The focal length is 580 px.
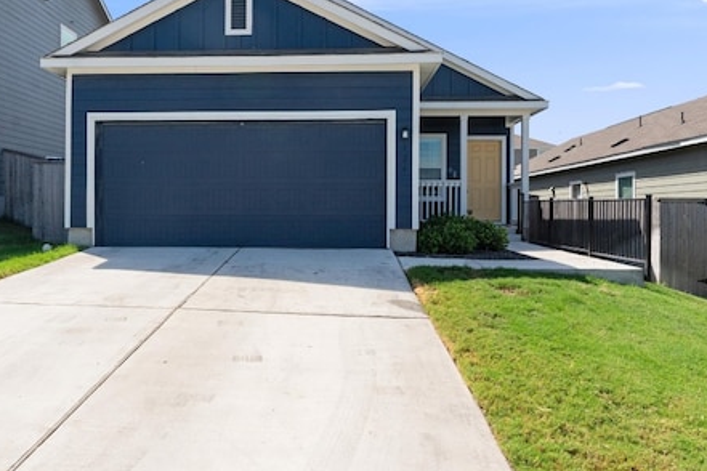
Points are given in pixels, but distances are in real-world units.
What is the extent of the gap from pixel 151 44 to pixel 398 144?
15.2ft

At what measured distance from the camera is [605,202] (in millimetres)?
10622

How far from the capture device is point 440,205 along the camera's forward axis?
11970 millimetres

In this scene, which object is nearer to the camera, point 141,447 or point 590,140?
point 141,447

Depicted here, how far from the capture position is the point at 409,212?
976 cm

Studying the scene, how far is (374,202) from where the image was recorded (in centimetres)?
985

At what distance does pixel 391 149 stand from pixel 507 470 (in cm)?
714

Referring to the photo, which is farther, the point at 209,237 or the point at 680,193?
the point at 680,193

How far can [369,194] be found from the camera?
9827 millimetres

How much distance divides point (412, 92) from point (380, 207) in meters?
2.02

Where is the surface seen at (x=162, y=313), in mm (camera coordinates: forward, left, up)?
(5521, 1858, -753)

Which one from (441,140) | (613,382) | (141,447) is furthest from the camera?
(441,140)

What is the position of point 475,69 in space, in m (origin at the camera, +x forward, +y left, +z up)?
(12.94, -2.71, 3.72)

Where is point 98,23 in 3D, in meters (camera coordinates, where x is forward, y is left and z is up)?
(19.57, 9.05, 7.56)

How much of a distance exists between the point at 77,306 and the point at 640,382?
5017 millimetres

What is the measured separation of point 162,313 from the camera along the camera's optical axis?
552 cm

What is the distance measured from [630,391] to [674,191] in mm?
11615

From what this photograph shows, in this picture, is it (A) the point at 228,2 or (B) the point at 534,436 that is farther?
(A) the point at 228,2

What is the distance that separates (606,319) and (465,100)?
8.27 metres

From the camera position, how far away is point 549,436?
3.41 metres

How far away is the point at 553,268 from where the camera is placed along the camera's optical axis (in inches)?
335

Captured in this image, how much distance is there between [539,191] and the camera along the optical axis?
23007 millimetres

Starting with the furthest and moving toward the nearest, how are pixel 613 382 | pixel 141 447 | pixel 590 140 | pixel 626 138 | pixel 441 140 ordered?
pixel 590 140 > pixel 626 138 > pixel 441 140 > pixel 613 382 > pixel 141 447
